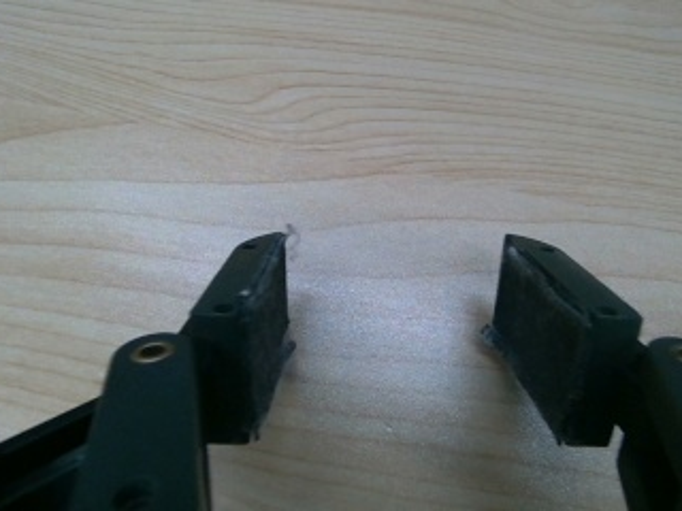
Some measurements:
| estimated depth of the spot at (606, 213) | 12 cm |
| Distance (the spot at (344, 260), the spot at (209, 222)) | 4 cm |
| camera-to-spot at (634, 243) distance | 12 cm |
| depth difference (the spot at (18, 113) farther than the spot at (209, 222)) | 2 cm |
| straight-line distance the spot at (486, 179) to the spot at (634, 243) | 4 cm |
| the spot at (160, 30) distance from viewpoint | 16 cm |
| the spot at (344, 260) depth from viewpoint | 12 cm |
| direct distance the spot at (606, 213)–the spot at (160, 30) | 16 cm |
